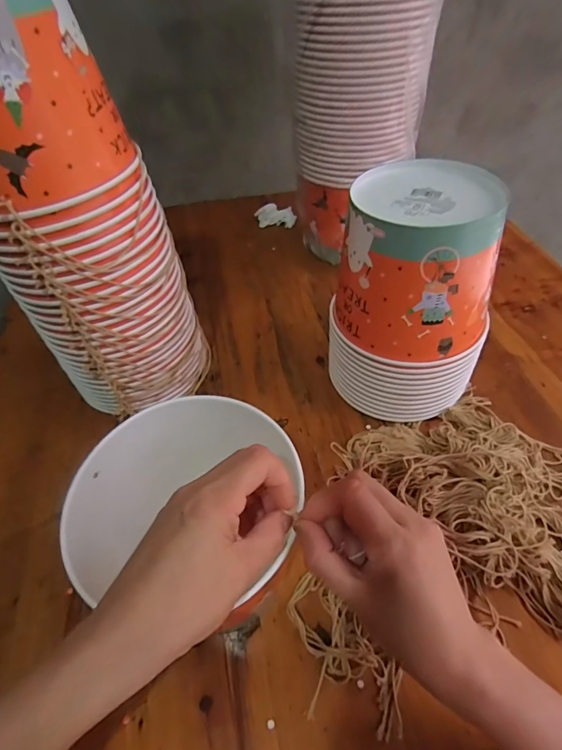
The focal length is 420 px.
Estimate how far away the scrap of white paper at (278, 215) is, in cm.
77.0
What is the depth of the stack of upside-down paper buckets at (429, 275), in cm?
42.8
